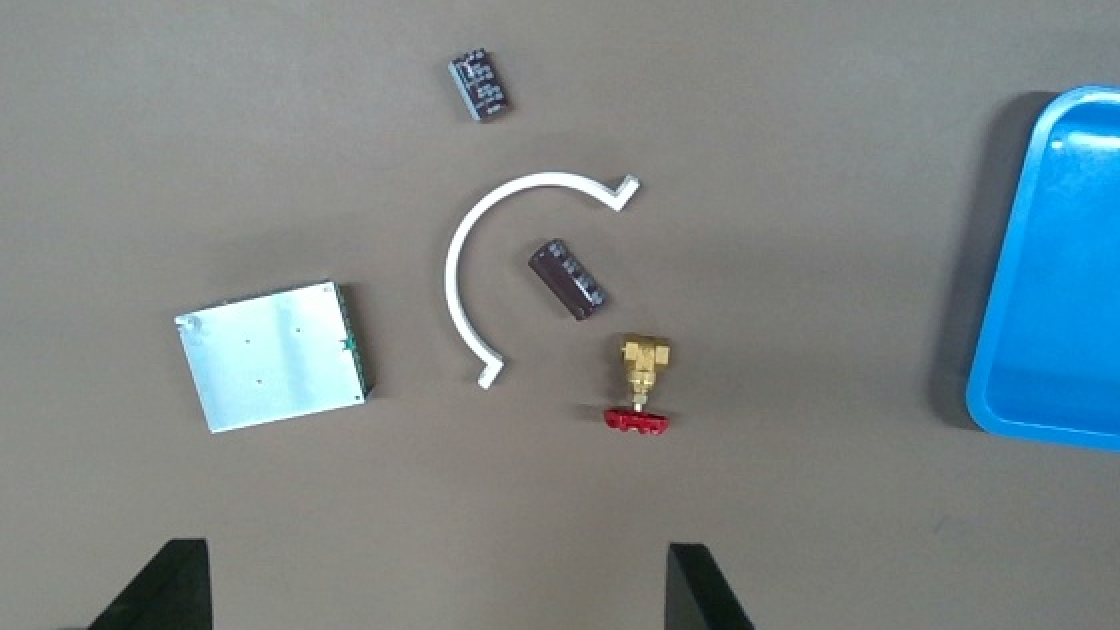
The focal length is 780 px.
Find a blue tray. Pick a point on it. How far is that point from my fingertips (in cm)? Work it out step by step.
Where the fingertips would meet: pixel (437, 585), depth: about 16.4 cm
Blue tray: pixel (1047, 363), depth: about 60.7 cm
Ahead = object depth - fingertip depth = 60.7 - 16.4 = 44.3 cm
Right of the fingertips: about 45.3 cm
Down from the fingertips: about -0.7 cm
Straight-line distance = sqrt(ahead^2 + right^2 + down^2) = sqrt(44.3^2 + 45.3^2 + (-0.7)^2) = 63.4 cm
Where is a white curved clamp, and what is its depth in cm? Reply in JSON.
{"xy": [615, 199], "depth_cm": 57.9}
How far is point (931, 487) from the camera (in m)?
0.63
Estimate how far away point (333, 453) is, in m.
0.65
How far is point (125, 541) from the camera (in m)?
0.68
